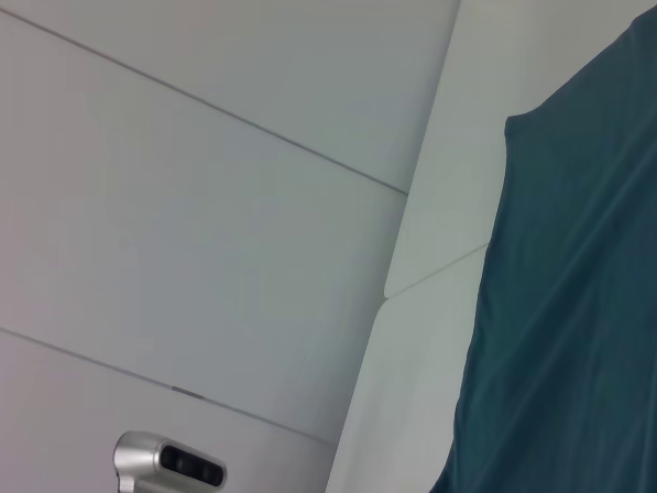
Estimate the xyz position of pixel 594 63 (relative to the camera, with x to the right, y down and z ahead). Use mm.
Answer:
(242, -167, 611)

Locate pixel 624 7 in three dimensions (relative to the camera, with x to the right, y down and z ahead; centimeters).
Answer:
(26.4, -21.4, 60.0)

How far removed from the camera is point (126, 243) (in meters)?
0.922

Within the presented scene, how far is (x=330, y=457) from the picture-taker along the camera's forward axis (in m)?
0.934

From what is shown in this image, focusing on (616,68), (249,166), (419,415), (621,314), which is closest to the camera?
(621,314)

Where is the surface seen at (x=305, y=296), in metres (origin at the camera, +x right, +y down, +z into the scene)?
(-0.034, 0.073, 0.968)

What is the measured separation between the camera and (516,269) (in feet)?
1.968

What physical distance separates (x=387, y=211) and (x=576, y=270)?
534 mm

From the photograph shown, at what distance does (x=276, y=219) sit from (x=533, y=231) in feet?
1.517

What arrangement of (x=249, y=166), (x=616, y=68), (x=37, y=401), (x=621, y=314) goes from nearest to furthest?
(x=621, y=314) → (x=616, y=68) → (x=37, y=401) → (x=249, y=166)

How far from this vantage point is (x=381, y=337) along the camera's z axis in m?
0.877

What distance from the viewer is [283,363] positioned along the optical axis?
37.10 inches

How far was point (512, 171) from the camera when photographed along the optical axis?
0.684 meters

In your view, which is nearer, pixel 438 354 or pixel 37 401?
pixel 438 354

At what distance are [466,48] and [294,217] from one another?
1.189 feet

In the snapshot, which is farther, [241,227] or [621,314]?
[241,227]

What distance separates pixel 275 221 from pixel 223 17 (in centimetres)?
32.1

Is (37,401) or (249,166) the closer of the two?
(37,401)

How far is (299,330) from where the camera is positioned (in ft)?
3.139

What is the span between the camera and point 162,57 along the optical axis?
979mm

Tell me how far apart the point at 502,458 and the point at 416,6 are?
32.65 inches

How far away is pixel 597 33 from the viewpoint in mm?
632

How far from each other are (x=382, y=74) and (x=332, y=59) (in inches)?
3.29
